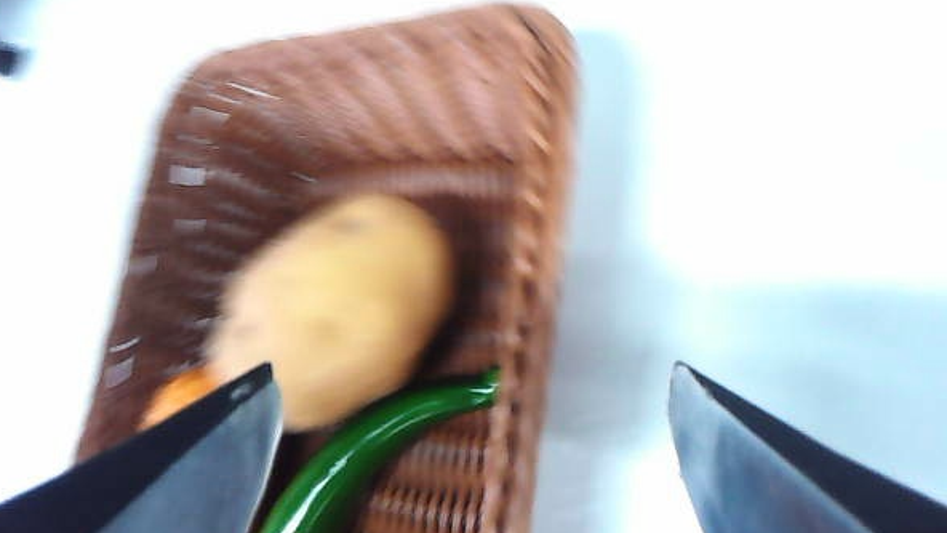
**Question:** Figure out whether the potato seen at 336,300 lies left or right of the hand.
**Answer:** left

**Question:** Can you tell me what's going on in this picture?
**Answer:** Two pointed gripper fingers reach in from the bottom of a blurry view of a brown woven basket holding vegetables, on a bright white surface.

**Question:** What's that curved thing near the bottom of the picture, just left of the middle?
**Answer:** It looks like a shiny green chili pepper.

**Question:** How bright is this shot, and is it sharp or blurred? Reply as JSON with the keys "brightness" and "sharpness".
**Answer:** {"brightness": "very bright, with the white background washed out", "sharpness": "blurred, especially toward the upper left"}

